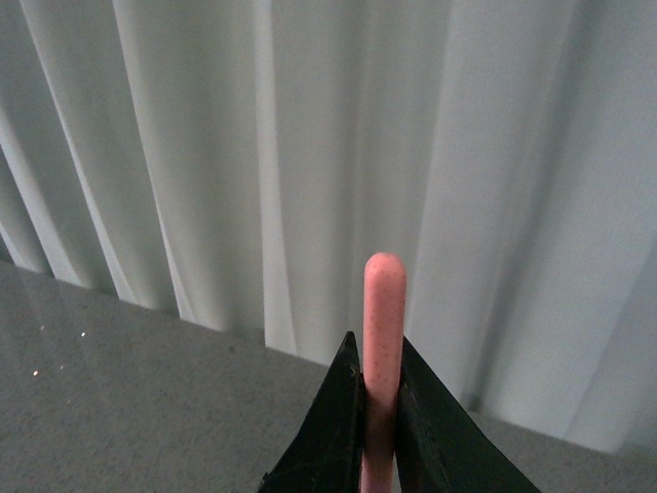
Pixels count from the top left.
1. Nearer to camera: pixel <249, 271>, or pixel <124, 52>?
I'd say pixel <124, 52>.
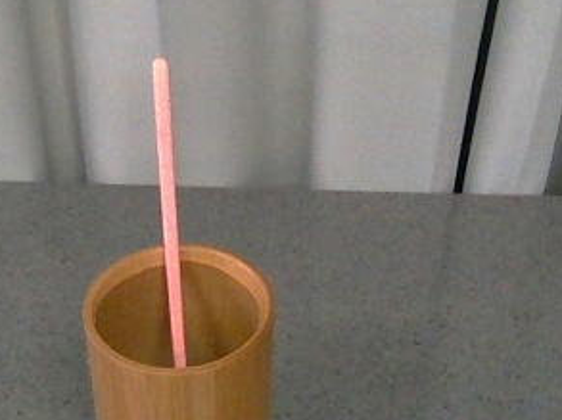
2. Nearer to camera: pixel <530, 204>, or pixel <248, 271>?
I'd say pixel <248, 271>.
